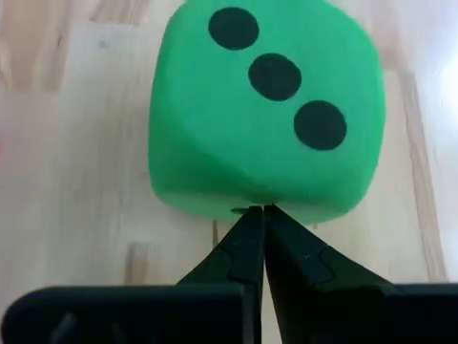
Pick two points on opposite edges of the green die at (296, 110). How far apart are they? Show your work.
Physical size ~ 7.7 cm
Edge pixels: (151, 106), (384, 113)
Size in pixels = sqrt((384 - 151)**2 + (113 - 106)**2) = 233 px
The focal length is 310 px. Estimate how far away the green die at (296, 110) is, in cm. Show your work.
Depth = focal length * physical size / size in pixels = 310 * 7.7 / 233 = 10.2 cm
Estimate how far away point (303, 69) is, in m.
0.101
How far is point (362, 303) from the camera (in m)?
0.040
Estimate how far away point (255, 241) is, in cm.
7.7
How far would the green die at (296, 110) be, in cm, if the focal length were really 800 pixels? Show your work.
Depth = focal length * physical size / size in pixels = 800 * 7.7 / 233 = 26.4 cm
